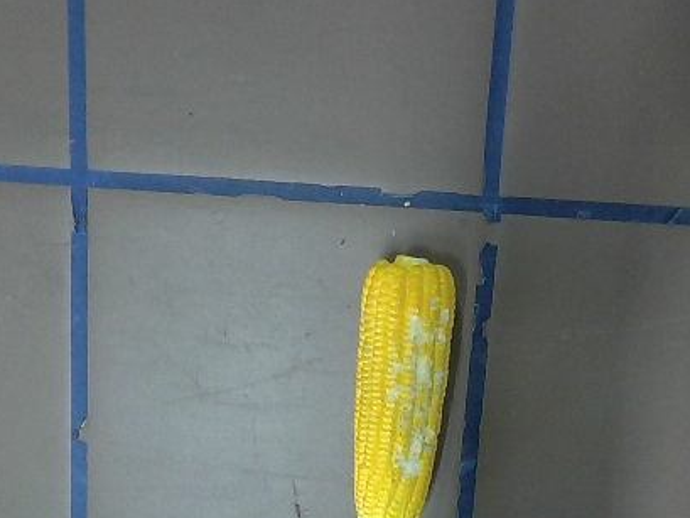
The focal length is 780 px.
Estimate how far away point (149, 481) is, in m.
0.492
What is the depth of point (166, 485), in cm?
49.2
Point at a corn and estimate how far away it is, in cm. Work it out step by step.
Location: (409, 294)
Edge pixels: (355, 409), (441, 418)
Size in pixels = √((441 − 355)² + (418 − 409)²) = 86 px
Physical size ≈ 4.8 cm
Depth = focal length × physical size ÷ size in pixels = 780 × 4.8 ÷ 86 = 43.5 cm
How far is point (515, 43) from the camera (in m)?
0.433
